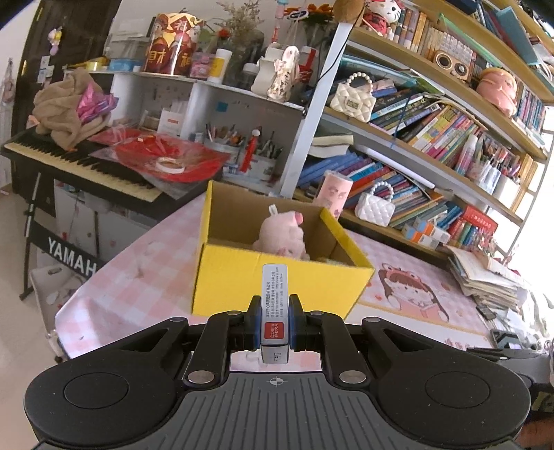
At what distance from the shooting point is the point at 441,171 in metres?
0.787

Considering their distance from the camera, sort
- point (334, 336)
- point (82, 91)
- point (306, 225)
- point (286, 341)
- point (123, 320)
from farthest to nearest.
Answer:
point (82, 91) → point (306, 225) → point (123, 320) → point (286, 341) → point (334, 336)

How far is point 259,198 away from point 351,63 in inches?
21.14

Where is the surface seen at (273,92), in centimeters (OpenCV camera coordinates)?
(-1.4, -41.0, 64.0)

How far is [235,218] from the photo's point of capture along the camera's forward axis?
486 mm

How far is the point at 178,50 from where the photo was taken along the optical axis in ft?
2.156

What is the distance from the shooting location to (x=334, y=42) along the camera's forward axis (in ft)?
1.878

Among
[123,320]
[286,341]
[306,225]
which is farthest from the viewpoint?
[306,225]

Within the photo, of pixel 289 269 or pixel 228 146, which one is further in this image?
pixel 228 146

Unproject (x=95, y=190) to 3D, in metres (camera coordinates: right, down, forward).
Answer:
(-0.472, -0.126, 0.538)

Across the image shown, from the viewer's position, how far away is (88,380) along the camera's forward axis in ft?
0.156

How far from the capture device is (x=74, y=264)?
0.797 meters

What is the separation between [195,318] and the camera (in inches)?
12.71

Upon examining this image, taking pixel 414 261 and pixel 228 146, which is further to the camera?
pixel 228 146

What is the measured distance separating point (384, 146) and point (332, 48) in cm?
41.4

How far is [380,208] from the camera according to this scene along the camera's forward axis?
0.794 metres

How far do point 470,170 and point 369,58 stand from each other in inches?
20.56

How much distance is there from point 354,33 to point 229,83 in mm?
453

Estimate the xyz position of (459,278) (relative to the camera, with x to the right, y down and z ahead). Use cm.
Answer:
(59.7, 12.8, 69.0)

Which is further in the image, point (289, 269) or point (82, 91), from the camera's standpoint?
point (82, 91)

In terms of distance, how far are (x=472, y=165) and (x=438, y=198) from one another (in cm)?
18.4

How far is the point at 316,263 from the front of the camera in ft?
1.040

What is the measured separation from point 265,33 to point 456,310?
1.136 meters
